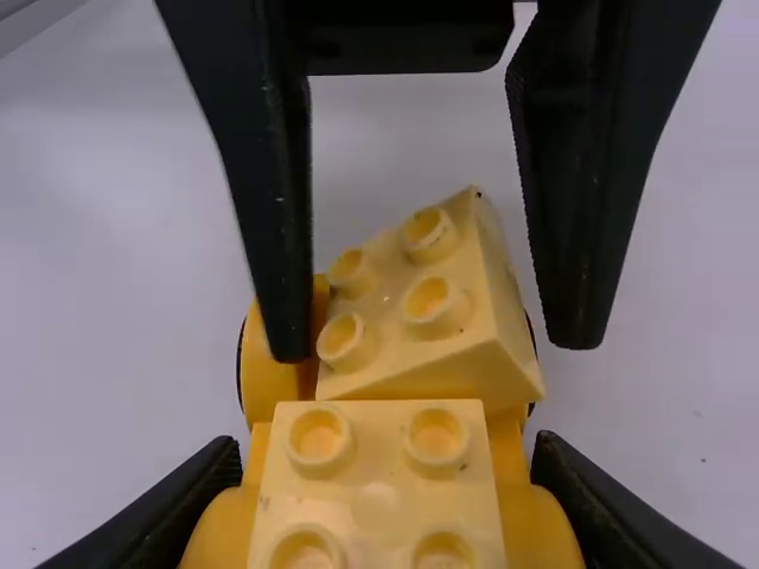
<question>What depth would a depth sensor at the camera report for the studded block at (378, 481)?</question>
<answer>About 2.5 inches</answer>
